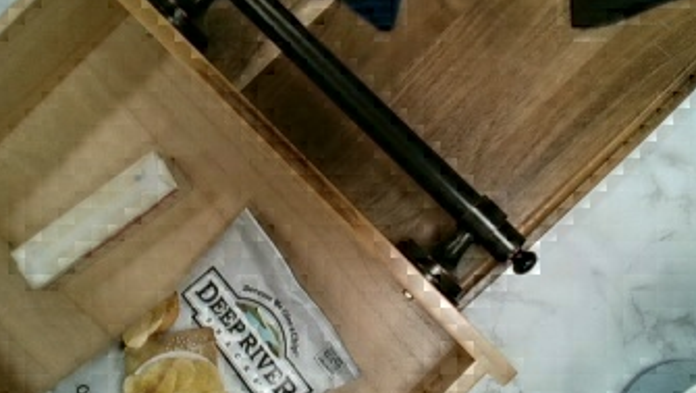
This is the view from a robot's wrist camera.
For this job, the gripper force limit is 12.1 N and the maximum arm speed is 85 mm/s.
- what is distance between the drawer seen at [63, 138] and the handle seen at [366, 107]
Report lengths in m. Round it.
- 0.23 m
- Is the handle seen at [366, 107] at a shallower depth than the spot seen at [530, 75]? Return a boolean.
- true
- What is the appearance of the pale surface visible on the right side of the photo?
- It is a white surface with grey, marble-like veining.
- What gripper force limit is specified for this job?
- 12.1 N
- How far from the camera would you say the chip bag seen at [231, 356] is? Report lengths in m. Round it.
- 0.41 m
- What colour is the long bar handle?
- The long bar handle is black or very dark in colour.
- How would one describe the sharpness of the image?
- The image is somewhat soft and low in resolution, with visible blocky compression artefacts.
